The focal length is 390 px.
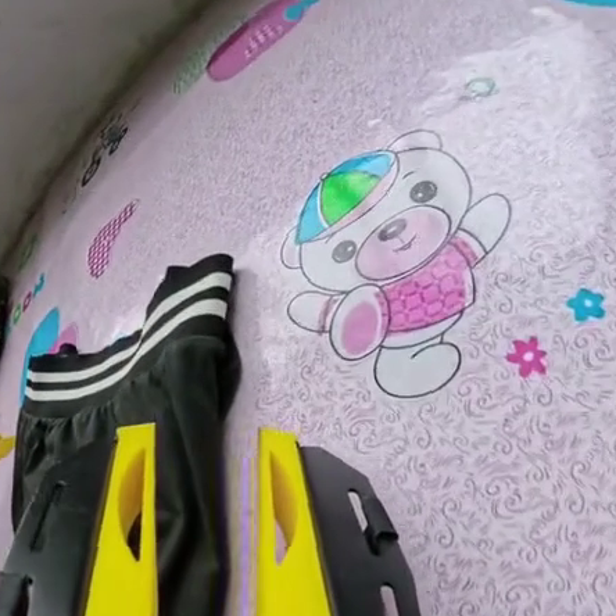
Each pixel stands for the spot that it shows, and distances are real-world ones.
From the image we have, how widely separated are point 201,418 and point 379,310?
0.12 m

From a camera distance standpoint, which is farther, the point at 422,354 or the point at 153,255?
the point at 153,255

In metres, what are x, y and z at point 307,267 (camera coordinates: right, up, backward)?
(0.000, 0.025, -0.244)

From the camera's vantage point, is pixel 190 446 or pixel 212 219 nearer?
pixel 190 446

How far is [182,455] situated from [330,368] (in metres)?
0.10

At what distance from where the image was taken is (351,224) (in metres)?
0.24

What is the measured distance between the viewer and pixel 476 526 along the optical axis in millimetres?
136

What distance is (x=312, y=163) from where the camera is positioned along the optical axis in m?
0.28

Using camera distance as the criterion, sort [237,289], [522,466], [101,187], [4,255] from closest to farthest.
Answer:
[522,466]
[237,289]
[101,187]
[4,255]

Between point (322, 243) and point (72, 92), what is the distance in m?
0.77

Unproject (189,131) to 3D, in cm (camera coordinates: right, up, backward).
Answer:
(-12.4, 21.0, -42.8)

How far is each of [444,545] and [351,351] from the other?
103mm

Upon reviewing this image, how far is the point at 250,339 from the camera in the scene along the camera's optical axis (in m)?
0.25

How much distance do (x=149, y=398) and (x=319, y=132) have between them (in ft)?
0.75

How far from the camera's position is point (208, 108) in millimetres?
421

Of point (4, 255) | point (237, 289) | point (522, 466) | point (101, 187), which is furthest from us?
point (4, 255)

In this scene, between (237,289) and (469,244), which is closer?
(469,244)

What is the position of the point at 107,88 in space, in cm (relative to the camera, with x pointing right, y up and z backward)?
(-37.5, 48.8, -70.6)

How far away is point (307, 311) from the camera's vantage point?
0.23 metres

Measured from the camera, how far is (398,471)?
0.537 ft

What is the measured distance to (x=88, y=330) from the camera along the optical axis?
1.300 ft

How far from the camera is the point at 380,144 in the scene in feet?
0.82

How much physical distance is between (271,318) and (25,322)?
585 millimetres
